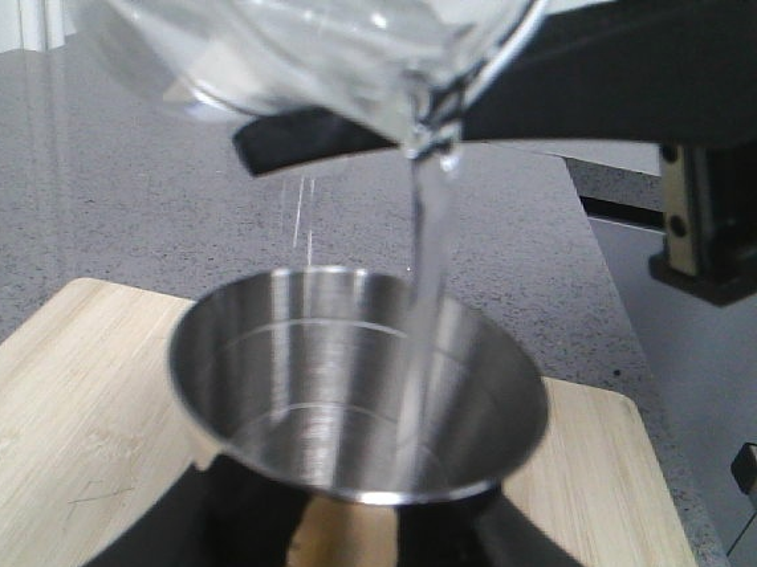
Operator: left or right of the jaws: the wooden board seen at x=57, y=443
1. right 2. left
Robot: 2.
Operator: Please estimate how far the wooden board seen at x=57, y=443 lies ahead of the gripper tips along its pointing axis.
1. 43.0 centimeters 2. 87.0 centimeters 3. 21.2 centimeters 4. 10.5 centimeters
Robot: 4.
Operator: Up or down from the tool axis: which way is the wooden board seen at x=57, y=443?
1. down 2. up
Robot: 1.
